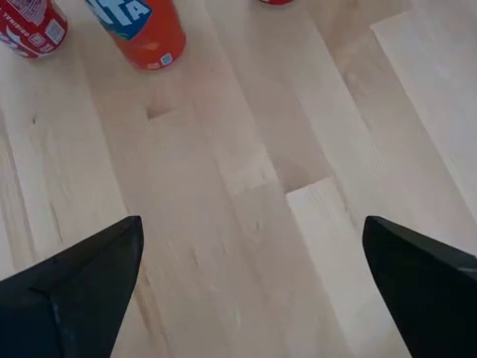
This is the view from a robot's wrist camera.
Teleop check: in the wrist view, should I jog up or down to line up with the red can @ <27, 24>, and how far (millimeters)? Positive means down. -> -84
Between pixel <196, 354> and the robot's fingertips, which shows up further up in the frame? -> the robot's fingertips
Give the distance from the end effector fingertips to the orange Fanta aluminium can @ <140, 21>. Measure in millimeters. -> 209
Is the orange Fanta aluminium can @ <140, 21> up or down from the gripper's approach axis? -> up
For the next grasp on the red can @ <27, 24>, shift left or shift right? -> left
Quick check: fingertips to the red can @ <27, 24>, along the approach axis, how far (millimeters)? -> 222
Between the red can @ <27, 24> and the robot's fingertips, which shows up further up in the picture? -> the red can @ <27, 24>
